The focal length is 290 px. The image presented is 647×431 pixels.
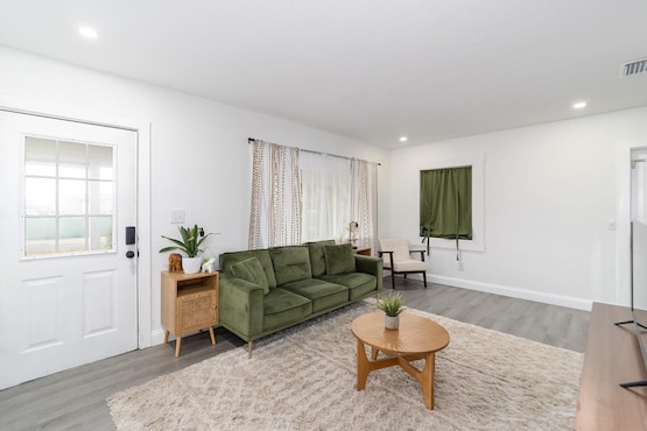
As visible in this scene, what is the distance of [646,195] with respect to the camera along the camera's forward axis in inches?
143

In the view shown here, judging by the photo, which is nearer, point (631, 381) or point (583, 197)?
point (631, 381)

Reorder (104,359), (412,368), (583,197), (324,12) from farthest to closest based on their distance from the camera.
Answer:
1. (583,197)
2. (104,359)
3. (412,368)
4. (324,12)

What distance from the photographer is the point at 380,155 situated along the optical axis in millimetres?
5811

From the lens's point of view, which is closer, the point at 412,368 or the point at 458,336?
the point at 412,368

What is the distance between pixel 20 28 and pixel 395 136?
14.7 ft

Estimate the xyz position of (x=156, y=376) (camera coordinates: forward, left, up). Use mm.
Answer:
(2407, 1356, -1308)

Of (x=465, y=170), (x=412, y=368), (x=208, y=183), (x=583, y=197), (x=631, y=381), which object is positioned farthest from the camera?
(x=465, y=170)

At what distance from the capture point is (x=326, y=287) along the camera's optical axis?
3.47m

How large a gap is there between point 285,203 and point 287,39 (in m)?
2.30

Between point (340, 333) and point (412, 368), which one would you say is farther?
point (340, 333)

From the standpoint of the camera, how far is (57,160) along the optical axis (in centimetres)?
247

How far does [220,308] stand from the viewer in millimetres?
3010

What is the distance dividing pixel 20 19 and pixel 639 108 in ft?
20.0

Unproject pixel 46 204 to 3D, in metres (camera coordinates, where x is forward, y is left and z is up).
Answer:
(2.42, 2.29, 0.10)

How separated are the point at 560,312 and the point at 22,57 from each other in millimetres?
6223

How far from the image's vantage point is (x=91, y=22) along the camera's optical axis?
1.96 meters

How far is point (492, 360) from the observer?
2.62 metres

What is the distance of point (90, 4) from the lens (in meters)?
1.78

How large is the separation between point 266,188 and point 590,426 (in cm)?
353

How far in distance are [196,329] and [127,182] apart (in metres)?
1.56

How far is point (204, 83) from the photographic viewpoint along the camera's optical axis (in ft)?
9.54

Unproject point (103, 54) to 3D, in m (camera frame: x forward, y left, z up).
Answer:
(2.35, 1.78, 1.30)
